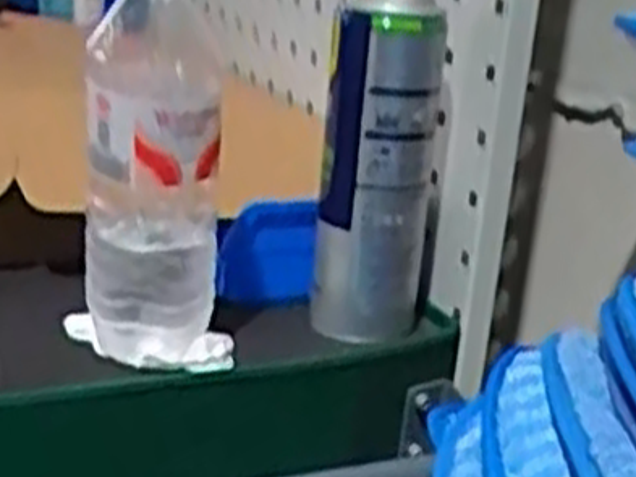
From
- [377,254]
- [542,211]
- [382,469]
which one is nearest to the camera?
[382,469]

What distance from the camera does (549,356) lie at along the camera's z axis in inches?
20.62

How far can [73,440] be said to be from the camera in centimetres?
63.2

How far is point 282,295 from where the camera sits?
2.544ft

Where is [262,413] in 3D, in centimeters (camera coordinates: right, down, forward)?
(-3.1, 9.9, 68.4)

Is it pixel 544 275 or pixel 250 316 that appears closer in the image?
pixel 250 316

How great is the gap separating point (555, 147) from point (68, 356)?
1.181 ft

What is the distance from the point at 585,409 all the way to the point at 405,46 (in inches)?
11.15

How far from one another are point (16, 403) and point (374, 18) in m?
0.28

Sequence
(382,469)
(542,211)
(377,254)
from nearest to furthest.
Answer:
1. (382,469)
2. (377,254)
3. (542,211)

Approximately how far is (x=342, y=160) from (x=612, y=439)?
29.4cm

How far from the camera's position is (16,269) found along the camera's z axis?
78.7 centimetres

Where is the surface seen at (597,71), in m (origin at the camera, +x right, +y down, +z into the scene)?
(0.190, -0.113, 0.820)

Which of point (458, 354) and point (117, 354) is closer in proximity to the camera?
point (117, 354)

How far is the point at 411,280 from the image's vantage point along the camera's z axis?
0.72m

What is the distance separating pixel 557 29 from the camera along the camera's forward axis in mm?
842

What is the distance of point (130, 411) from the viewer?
63.5 cm

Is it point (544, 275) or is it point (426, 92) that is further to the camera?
point (544, 275)

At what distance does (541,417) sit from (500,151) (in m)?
0.26

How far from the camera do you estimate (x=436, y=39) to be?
26.56 inches

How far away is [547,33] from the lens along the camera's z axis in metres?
0.83

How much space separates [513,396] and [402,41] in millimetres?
258

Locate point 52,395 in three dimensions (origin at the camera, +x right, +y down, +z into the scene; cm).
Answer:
(-13.0, 7.7, 59.6)
